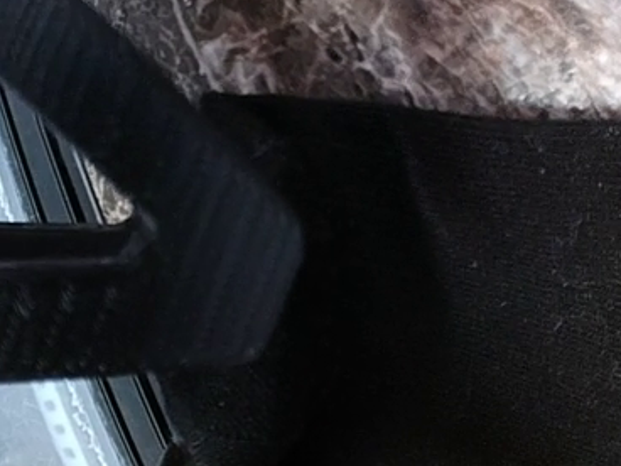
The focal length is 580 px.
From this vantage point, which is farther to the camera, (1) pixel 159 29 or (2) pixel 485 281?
(1) pixel 159 29

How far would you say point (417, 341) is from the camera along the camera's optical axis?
0.076 m

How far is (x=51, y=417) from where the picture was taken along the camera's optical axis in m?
0.217

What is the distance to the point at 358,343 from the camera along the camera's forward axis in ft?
0.271

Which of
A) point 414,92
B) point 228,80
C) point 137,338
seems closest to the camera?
point 137,338

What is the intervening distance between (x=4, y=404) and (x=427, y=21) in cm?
31.6

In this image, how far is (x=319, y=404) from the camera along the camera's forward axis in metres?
0.088

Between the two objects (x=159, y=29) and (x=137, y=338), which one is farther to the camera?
(x=159, y=29)

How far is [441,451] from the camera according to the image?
0.077 metres

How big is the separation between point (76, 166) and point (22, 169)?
50mm

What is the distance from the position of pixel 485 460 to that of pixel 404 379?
16 millimetres

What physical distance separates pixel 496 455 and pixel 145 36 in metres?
0.098

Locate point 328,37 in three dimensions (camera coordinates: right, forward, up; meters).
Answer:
(0.003, 0.079, 0.027)

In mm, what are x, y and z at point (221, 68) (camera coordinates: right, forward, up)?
(-15, 96, 28)

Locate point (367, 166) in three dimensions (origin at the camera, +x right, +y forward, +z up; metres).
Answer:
(0.008, 0.076, 0.009)

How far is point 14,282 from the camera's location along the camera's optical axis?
1.70 inches

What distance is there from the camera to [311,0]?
7.9 centimetres

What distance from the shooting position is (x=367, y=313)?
81 millimetres

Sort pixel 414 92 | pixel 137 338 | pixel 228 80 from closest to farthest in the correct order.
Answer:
pixel 137 338, pixel 414 92, pixel 228 80

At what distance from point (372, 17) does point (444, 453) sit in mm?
60

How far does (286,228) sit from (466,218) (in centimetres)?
2.5

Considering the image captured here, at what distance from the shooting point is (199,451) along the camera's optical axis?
7.9cm
